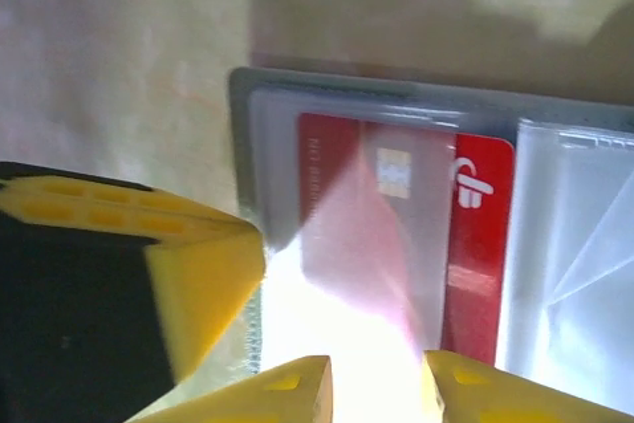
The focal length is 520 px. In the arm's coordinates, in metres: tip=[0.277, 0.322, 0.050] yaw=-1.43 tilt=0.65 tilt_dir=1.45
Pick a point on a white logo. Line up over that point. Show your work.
White logo: pixel (470, 182)
Going straight down, the gripper lands at: (453, 308)
Error right in the picture ≈ 0.004 m
Error up in the picture ≈ 0.030 m
Picture right, in the arm's axes = (cos(yaw), sin(yaw)) = (cos(-1.43), sin(-1.43)) = (0.140, -0.990)
Picture up, in the arm's axes = (-sin(yaw), cos(yaw)) = (0.990, 0.140)
Move = error right × picture right + error up × picture up = 0.004 × (0.140, -0.990) + 0.030 × (0.990, 0.140) = (0.030, 0.000) m
Goal = tip + move = (0.277, 0.322) + (0.030, 0.000) = (0.307, 0.322) m
Distance to move = √(0.030² + 0.000²) = 0.030 m
Lined up before the move (within 0.02 m)? 0.030 ≥ 0.02, so no
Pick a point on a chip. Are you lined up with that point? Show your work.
Chip: pixel (394, 173)
Going straight down, the gripper lands at: (453, 308)
Error right in the picture ≈ -0.014 m
Error up in the picture ≈ 0.030 m
Picture right, in the arm's axes = (cos(yaw), sin(yaw)) = (cos(-1.43), sin(-1.43)) = (0.140, -0.990)
Picture up, in the arm's axes = (-sin(yaw), cos(yaw)) = (0.990, 0.140)
Move = error right × picture right + error up × picture up = -0.014 × (0.140, -0.990) + 0.030 × (0.990, 0.140) = (0.028, 0.018) m
Goal = tip + move = (0.277, 0.322) + (0.028, 0.018) = (0.305, 0.340) m
Distance to move = √(0.028² + 0.018²) = 0.033 m
Lined up (within 0.02 m)? 0.033 ≥ 0.02, so no
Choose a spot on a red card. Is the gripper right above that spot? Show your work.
Red card: pixel (475, 241)
Going straight down, the gripper lands at: (453, 308)
Error right in the picture ≈ 0.005 m
Error up in the picture ≈ 0.017 m
Picture right, in the arm's axes = (cos(yaw), sin(yaw)) = (cos(-1.43), sin(-1.43)) = (0.140, -0.990)
Picture up, in the arm's axes = (-sin(yaw), cos(yaw)) = (0.990, 0.140)
Move = error right × picture right + error up × picture up = 0.005 × (0.140, -0.990) + 0.017 × (0.990, 0.140) = (0.018, -0.003) m
Goal = tip + move = (0.277, 0.322) + (0.018, -0.003) = (0.295, 0.319) m
Distance to move = √(0.018² + (-0.003)²) = 0.018 m
Lined up (within 0.02 m)? 0.018 < 0.02, so yes
